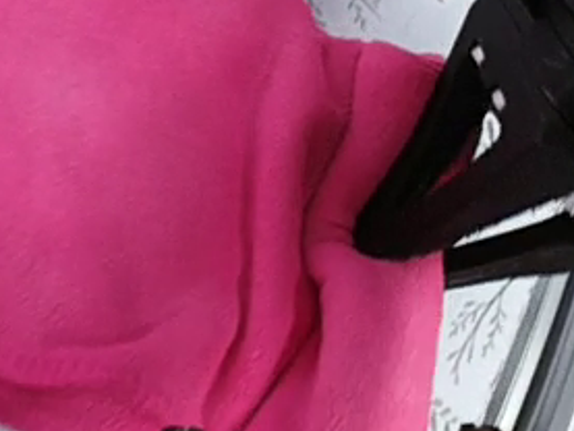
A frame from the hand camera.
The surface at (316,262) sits 19.2 cm from the camera.
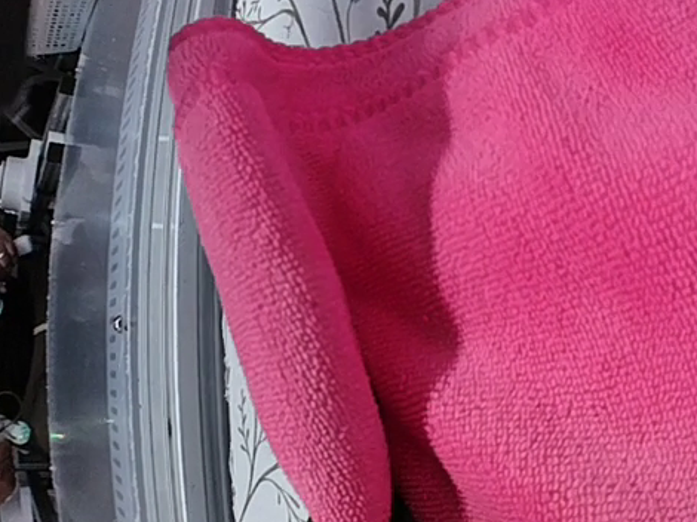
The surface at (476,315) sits 7.6 cm from the camera.
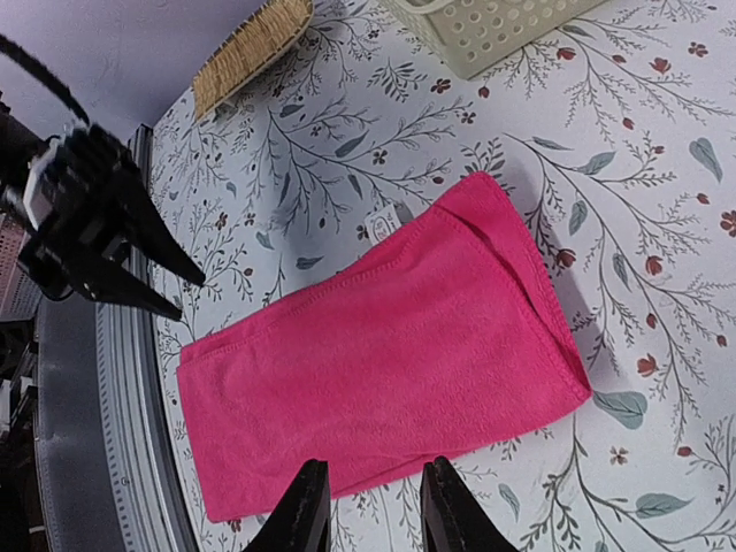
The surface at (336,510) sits 23.0 cm from the camera.
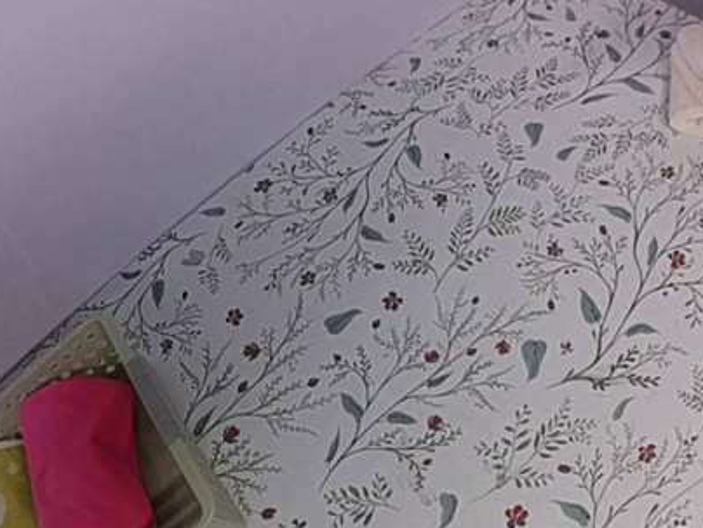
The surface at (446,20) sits 65.9 cm from the camera.
